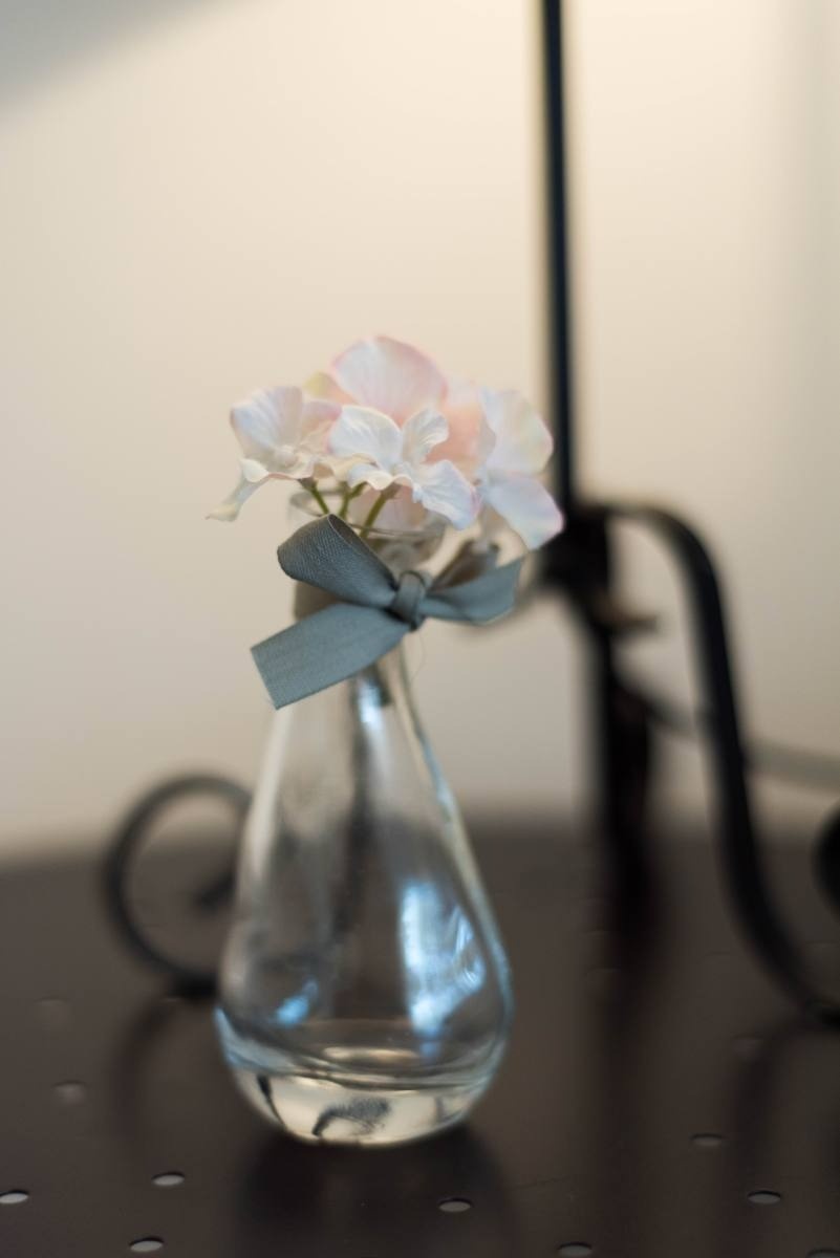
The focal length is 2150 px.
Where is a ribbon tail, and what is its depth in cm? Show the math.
Position in the image: (324, 649)
Opposite edges: (262, 677), (402, 621)
Size in pixels = sqrt((402 - 262)**2 + (677 - 621)**2) = 151 px
Physical size ~ 3.0 cm
Distance from the camera = focal length * physical size / size in pixels = 2150 * 3.0 / 151 = 42.7 cm
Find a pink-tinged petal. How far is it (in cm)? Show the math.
Position in the image: (389, 376)
Opposite edges: (335, 361), (443, 394)
Size in pixels = sqrt((443 - 335)**2 + (394 - 361)**2) = 113 px
Physical size ~ 2.2 cm
Distance from the camera = focal length * physical size / size in pixels = 2150 * 2.2 / 113 = 41.9 cm
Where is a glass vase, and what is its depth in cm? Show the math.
Position in the image: (362, 926)
Opposite edges: (367, 539), (367, 1143)
Size in pixels = 1143 - 539 = 604 px
Physical size ~ 12.4 cm
Distance from the camera = focal length * physical size / size in pixels = 2150 * 12.4 / 604 = 44.1 cm
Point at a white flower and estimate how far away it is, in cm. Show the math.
Position in the image: (518, 467)
Opposite edges: (503, 390), (535, 548)
Size in pixels = sqrt((535 - 503)**2 + (548 - 390)**2) = 161 px
Physical size ~ 3.2 cm
Distance from the camera = focal length * physical size / size in pixels = 2150 * 3.2 / 161 = 42.7 cm
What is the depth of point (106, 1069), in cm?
49.7
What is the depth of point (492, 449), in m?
0.423
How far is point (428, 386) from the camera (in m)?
0.426
